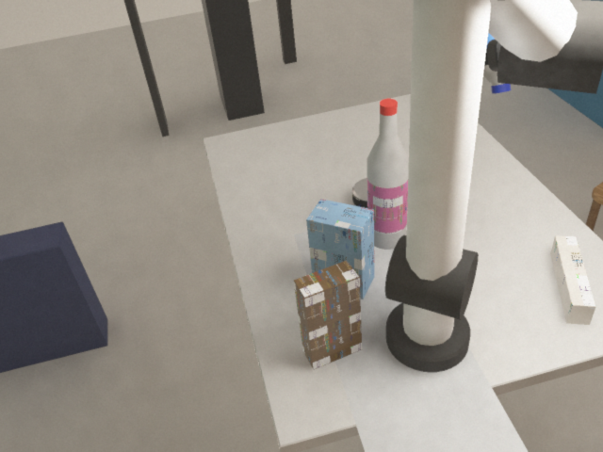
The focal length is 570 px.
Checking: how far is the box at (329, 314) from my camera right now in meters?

Roughly 0.861 metres.

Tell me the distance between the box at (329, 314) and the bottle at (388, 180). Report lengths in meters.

Roughly 0.293 metres.

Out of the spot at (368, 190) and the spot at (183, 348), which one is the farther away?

The spot at (183, 348).

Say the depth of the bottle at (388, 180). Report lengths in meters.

Roughly 1.025 metres.

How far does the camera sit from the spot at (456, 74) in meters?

Roughly 0.604 metres.

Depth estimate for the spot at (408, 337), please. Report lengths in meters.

Roughly 0.918 metres.

